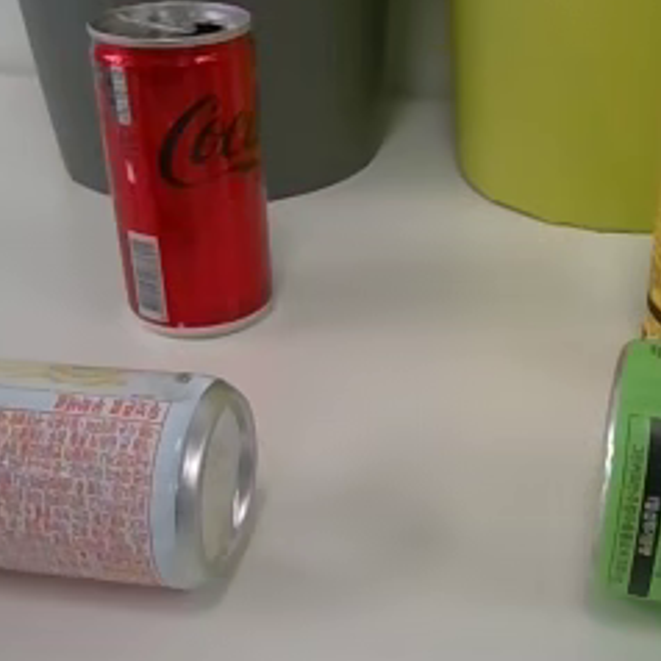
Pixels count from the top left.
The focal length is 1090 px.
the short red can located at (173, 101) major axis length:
113 mm
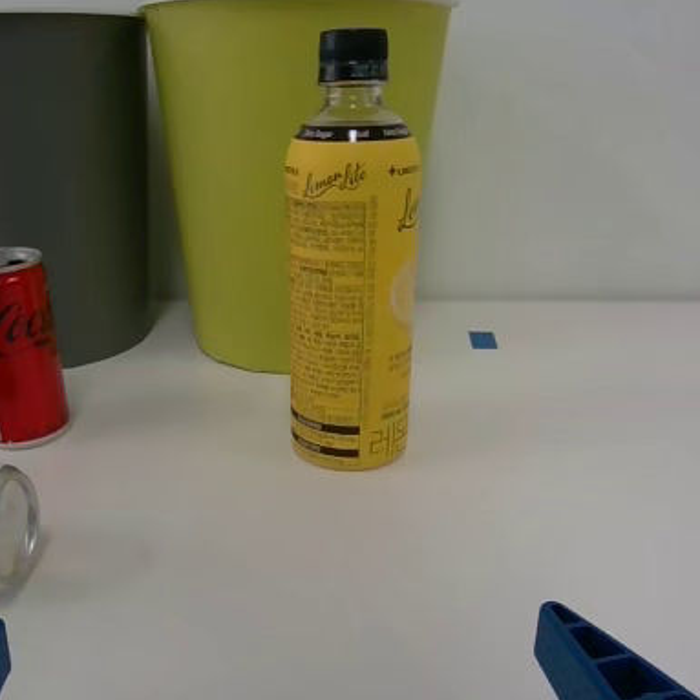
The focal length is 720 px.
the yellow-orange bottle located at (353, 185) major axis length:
203 mm
